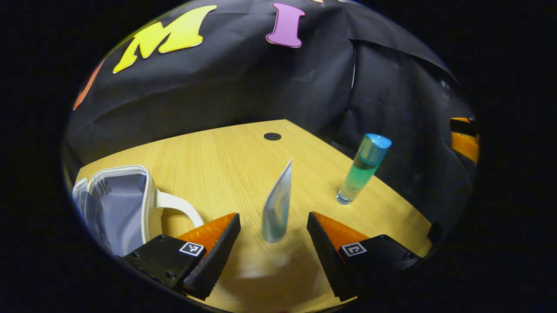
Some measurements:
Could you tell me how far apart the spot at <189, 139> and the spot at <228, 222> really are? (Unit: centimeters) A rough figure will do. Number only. 33
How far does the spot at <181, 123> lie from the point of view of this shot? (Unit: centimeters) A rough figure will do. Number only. 33
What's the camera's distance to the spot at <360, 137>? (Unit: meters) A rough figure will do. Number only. 0.57
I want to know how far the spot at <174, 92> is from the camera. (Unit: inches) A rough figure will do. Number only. 10
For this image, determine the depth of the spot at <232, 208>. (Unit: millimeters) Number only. 190
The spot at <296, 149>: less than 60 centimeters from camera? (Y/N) Y
